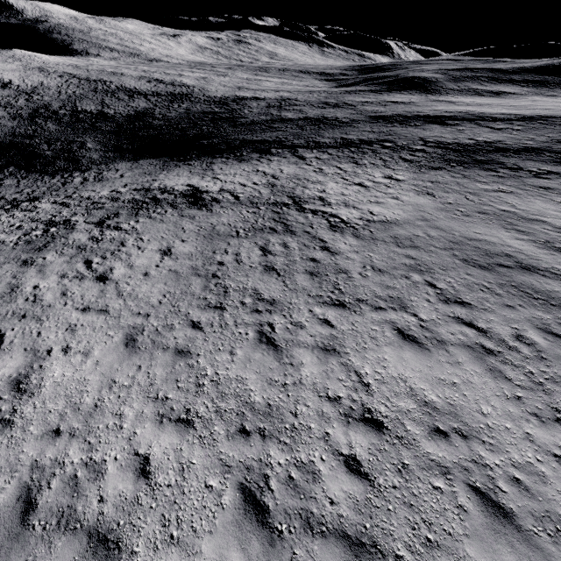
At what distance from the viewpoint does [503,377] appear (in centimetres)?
698

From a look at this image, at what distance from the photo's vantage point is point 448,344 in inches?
312

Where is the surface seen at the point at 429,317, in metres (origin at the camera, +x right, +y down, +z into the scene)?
(4.72, 1.18, 8.91)

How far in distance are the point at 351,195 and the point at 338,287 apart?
447 inches

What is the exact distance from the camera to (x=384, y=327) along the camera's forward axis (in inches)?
339

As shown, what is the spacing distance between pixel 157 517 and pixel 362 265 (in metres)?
10.1

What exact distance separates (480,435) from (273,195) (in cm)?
1830

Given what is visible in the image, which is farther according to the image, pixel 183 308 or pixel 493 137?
pixel 493 137

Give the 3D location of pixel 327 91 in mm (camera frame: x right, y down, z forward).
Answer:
(13051, -52570, 78062)

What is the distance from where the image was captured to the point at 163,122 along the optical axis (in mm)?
54750

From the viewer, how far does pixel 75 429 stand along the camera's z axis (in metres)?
6.18

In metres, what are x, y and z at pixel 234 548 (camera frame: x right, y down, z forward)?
(-0.73, 4.26, 4.46)

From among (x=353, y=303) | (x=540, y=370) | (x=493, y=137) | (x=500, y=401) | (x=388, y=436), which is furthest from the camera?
(x=493, y=137)

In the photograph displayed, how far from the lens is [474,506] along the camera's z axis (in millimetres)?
4824

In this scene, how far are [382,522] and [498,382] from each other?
4504 mm

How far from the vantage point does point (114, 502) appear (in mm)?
5012

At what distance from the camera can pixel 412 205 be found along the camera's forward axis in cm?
1739

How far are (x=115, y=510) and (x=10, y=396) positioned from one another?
448 centimetres

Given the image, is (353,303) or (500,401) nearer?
(500,401)

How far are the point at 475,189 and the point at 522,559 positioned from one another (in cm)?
2081

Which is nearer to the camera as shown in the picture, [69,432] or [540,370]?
[69,432]

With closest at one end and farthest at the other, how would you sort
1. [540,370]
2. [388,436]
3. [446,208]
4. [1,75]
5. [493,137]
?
[388,436] → [540,370] → [446,208] → [493,137] → [1,75]

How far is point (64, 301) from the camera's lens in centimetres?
1060
